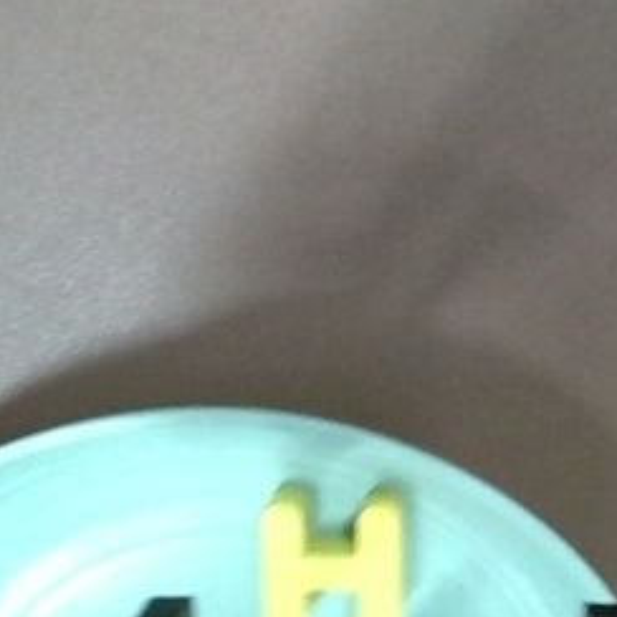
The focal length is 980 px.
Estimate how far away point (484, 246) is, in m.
0.21
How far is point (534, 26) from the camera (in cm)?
19.5
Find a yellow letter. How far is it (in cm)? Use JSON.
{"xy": [304, 562], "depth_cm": 20.6}
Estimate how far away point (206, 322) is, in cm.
20.5
